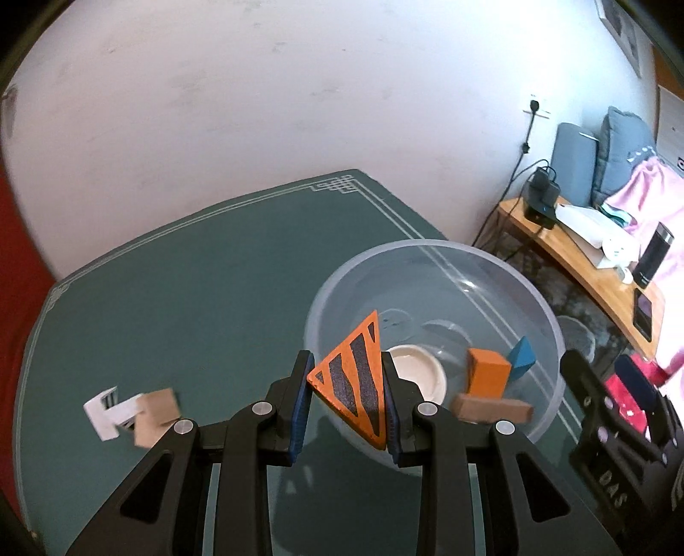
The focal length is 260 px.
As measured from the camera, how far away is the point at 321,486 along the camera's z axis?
0.476ft

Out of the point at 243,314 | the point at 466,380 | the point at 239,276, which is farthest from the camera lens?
the point at 239,276

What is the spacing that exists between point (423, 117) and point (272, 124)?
31.7 centimetres

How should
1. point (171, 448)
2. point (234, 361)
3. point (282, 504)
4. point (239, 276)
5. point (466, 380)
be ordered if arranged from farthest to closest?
1. point (239, 276)
2. point (234, 361)
3. point (466, 380)
4. point (282, 504)
5. point (171, 448)

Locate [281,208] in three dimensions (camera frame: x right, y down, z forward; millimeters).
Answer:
(-97, -129, 400)

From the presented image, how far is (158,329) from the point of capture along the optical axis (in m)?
0.24

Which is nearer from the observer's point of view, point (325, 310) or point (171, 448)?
point (171, 448)

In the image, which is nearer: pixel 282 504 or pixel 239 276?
pixel 282 504

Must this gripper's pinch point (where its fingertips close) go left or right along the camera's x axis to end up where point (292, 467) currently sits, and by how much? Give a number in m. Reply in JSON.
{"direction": "left", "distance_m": 0.035}

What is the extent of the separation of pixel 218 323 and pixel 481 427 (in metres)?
0.25

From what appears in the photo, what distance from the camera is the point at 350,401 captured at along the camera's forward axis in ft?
0.29

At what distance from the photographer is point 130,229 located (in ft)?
1.33

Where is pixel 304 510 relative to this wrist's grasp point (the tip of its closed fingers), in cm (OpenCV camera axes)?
(-2.5, 11.6, 0.1)

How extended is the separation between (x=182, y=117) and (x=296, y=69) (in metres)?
0.22

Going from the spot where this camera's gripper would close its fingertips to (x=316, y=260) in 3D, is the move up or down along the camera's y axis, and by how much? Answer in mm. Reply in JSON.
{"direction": "up", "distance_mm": 70}

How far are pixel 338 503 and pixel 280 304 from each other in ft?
0.63

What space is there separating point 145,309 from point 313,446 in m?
0.26

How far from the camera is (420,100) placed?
17.01 inches

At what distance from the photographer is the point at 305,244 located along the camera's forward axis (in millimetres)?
331

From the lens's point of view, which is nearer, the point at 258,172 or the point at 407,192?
the point at 258,172

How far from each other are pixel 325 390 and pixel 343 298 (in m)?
0.14

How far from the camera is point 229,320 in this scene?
0.25 metres

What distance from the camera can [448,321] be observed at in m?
0.23

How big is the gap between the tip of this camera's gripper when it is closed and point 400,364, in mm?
74

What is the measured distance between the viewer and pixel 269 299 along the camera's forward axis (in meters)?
0.27

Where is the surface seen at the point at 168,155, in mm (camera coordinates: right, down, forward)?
(-315, -243, 356)

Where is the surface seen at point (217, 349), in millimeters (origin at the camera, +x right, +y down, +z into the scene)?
(-119, 56, 228)
